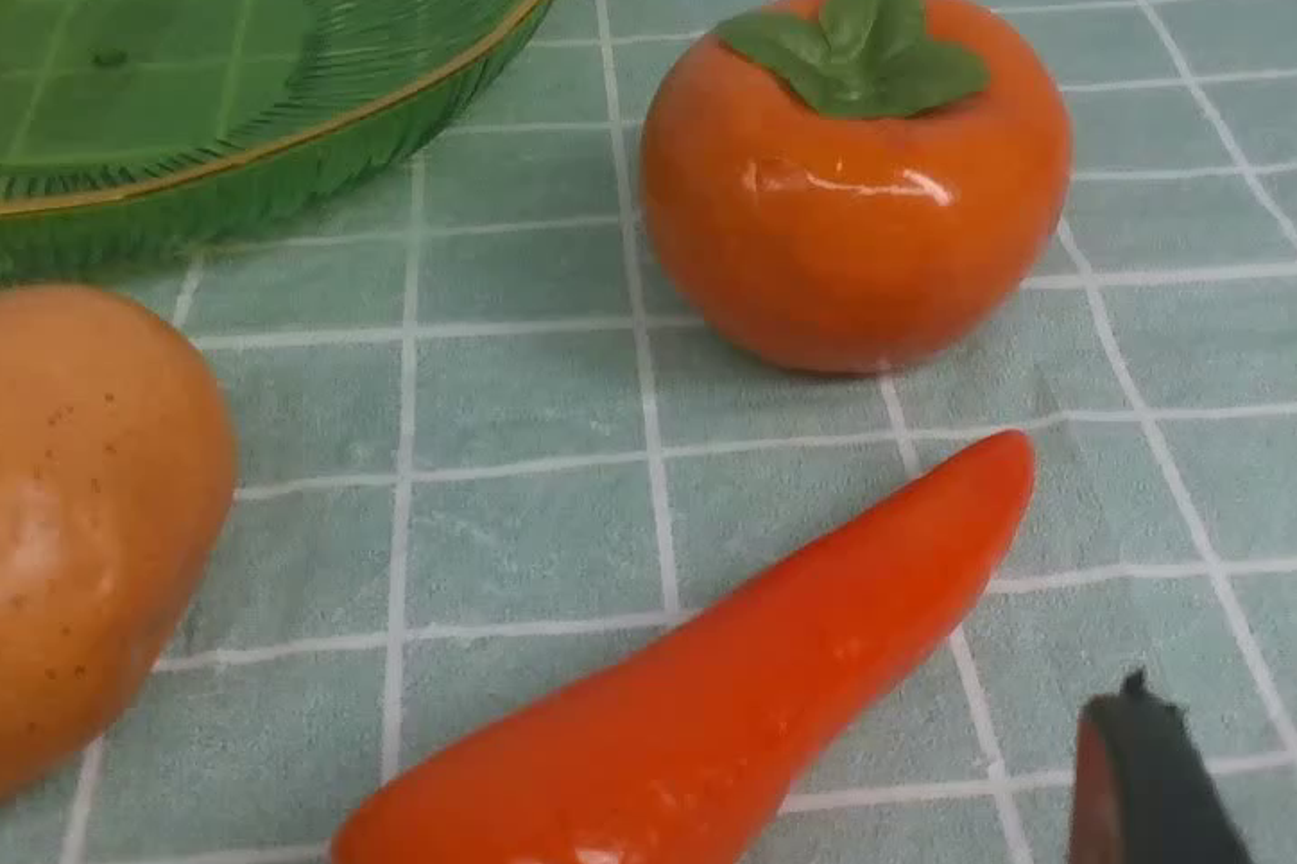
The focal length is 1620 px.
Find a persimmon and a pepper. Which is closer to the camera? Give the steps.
Persimmon: at (853, 189), depth ≈ 28.6 cm
Pepper: at (681, 732), depth ≈ 23.1 cm
Depths: 23.1 < 28.6
Closer: pepper
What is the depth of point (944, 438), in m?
0.318
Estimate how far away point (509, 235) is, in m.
0.370
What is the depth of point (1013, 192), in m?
0.296
